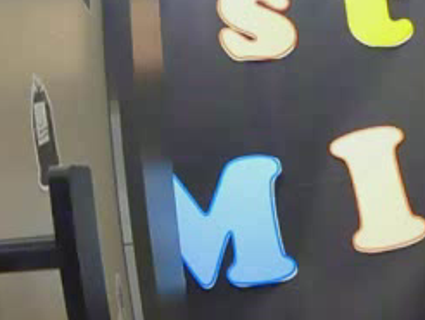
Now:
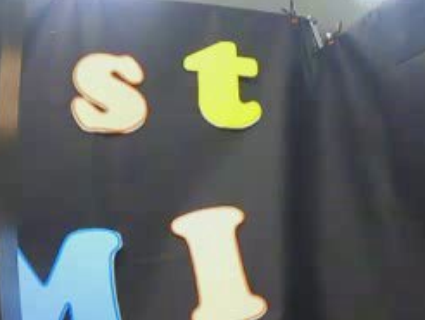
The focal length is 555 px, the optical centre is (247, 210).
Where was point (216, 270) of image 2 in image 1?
[377, 192]
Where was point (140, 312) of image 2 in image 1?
[302, 237]
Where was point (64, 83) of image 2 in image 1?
[209, 15]
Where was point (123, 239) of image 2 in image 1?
[282, 164]
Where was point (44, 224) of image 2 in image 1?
[200, 154]
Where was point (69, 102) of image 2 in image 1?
[217, 33]
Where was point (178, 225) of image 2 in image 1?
[337, 147]
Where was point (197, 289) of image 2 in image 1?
[358, 212]
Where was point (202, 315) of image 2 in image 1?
[364, 238]
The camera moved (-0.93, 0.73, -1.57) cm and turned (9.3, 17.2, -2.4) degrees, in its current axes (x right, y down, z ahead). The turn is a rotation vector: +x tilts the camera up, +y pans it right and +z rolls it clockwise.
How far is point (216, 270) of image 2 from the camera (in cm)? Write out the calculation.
Same point in image 1: (377, 192)
Lens distortion: too large to triangulate
Depth by eye ≈ 111.7 cm
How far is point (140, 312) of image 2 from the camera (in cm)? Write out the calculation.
Same point in image 1: (302, 237)
Lens distortion: too large to triangulate
Depth by eye ≈ 101.3 cm
